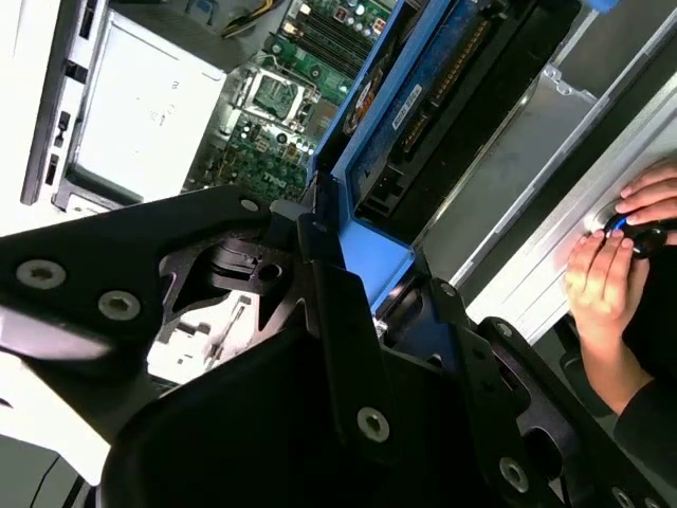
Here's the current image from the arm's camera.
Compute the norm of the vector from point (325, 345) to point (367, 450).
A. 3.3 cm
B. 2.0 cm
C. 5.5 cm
B
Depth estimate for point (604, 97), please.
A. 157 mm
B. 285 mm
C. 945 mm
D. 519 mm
B
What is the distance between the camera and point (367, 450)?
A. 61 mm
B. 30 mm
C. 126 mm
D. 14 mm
A
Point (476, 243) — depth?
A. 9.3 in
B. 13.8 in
B
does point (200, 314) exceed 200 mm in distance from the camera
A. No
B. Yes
B
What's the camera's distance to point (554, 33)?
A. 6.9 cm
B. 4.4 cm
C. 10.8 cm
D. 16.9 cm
C
